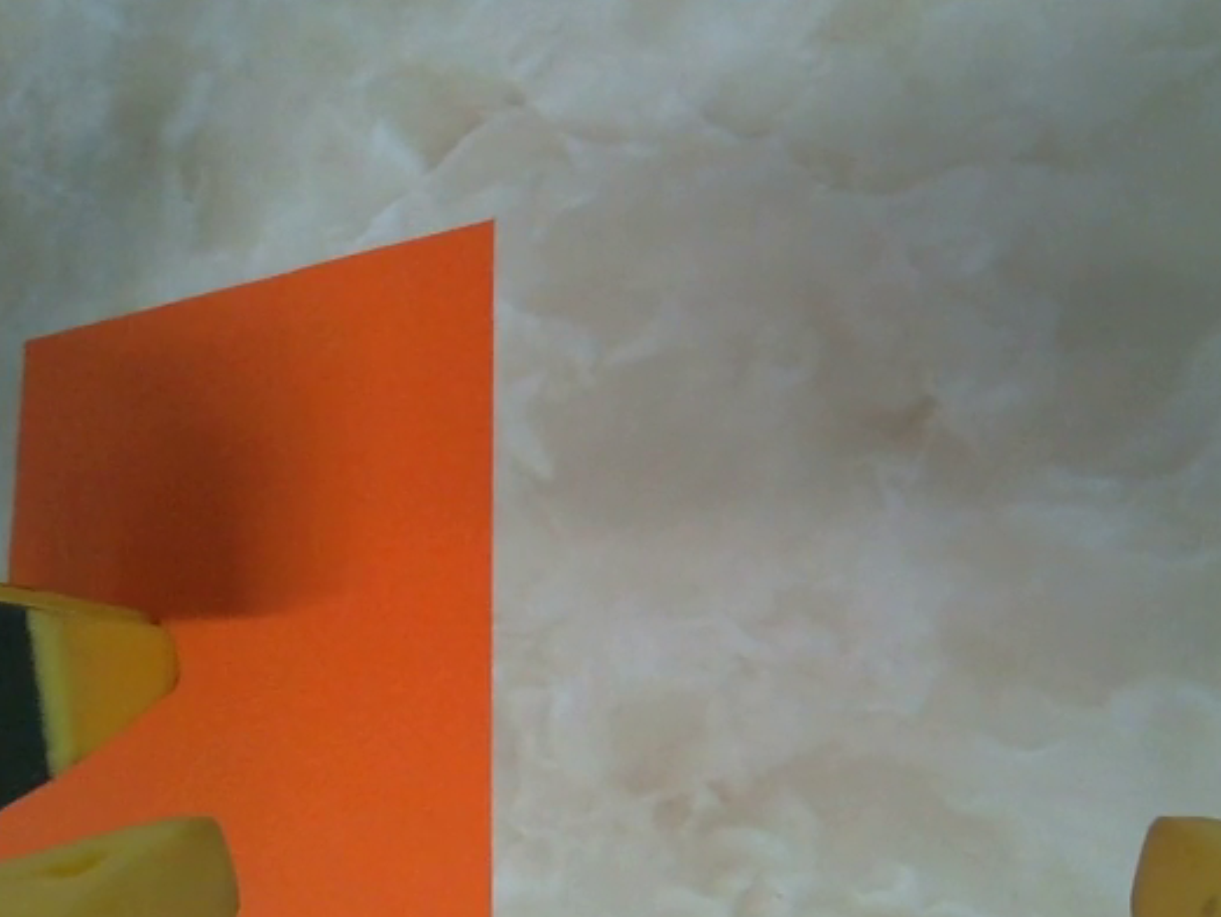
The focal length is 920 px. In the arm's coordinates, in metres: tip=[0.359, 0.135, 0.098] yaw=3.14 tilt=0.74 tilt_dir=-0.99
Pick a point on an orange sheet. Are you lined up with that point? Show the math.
Orange sheet: pixel (256, 462)
Spot straight below the gripper: (896, 768)
Offset right in the image: about -0.173 m
Offset up in the image: about 0.075 m
Image right, in the arm's axes = (cos(yaw), sin(yaw)) = (cos(3.14), sin(3.14)) = (-1.000, 0.002)
Image up, in the arm's axes = (-sin(yaw), cos(yaw)) = (-0.002, -1.000)
Move = offset right * image right + offset up * image up = -0.173 * (-1.000, 0.002) + 0.075 * (-0.002, -1.000) = (0.173, -0.075) m
Target = tip + move = (0.359, 0.135) + (0.173, -0.075) = (0.532, 0.060) m
Length of the move = sqrt(0.173^2 + (-0.075)^2) = 0.189 m
Lined up (within 0.02 m)? 0.189 >= 0.02, so no
